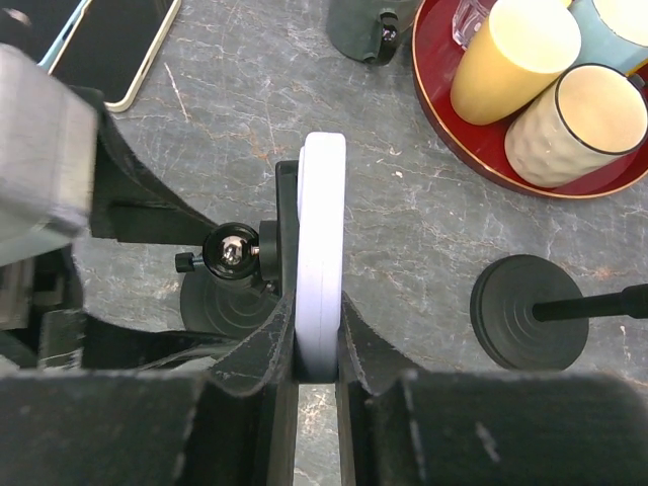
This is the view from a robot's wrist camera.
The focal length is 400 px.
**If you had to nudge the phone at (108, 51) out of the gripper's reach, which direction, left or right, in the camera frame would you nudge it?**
left

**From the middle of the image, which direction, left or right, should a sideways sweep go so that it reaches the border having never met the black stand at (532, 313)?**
left

